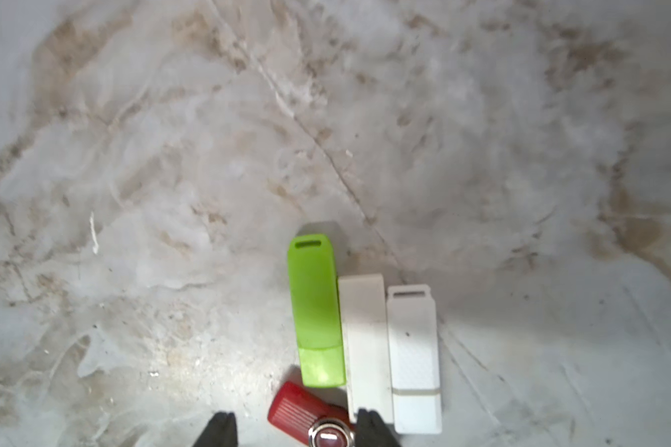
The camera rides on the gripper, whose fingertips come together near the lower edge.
**Exercise: find the lateral displacement from the fingertips to the green flash drive at (315, 309). Measure in centimetres. Return JSON. Positive means right.**
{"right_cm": 0.6}

**How deep is the green flash drive at (315, 309) relative to the fingertips, in the gripper's pointing direction? Measure in centimetres. Return JSON.**
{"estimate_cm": 4.4}

**Find how much the green flash drive at (315, 309) is above or below the end effector axis, per the wrist camera. Measure in centimetres. Return JSON. Use signs: + is down.**
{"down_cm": -0.5}

